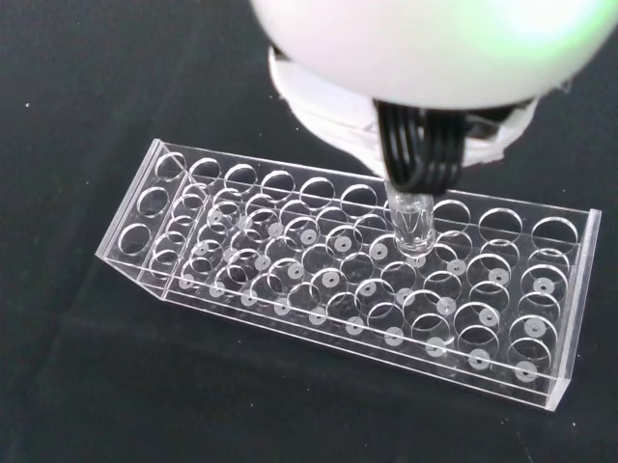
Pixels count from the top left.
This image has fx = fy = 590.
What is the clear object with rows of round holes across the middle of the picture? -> It is a clear plastic rack for holding tubes.
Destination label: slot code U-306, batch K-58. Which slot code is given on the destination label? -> The slot code on the label is U-306.
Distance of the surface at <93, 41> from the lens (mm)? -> 497 mm
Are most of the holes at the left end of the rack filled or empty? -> The holes at the left end of the rack are empty.
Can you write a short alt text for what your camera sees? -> A robot gripper holds a clear glass tube over a transparent rack on a dark surface.
